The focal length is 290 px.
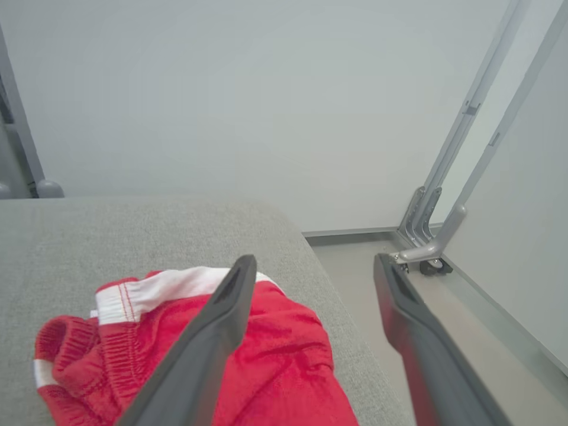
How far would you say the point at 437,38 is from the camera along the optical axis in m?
0.64

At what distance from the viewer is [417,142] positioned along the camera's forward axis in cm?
78.5

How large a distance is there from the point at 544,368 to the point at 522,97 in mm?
665

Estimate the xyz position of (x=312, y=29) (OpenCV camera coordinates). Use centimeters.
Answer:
(5.4, -34.3, 56.8)

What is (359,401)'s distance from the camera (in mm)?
194

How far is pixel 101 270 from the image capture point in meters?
0.25

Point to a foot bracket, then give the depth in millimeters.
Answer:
(426,254), 827 millimeters

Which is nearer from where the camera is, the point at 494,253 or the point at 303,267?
the point at 303,267

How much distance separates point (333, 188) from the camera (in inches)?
31.16

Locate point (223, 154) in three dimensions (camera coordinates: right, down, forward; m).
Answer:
(-0.130, -0.124, 0.653)

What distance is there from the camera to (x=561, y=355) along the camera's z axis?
0.56 m

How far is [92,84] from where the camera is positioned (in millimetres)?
522

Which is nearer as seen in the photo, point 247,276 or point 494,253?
point 247,276

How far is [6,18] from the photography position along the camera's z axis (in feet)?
1.47

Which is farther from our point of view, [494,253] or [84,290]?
[494,253]

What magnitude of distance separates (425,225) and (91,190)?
929mm

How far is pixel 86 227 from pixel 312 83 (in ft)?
1.63

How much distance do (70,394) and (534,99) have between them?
2.826ft
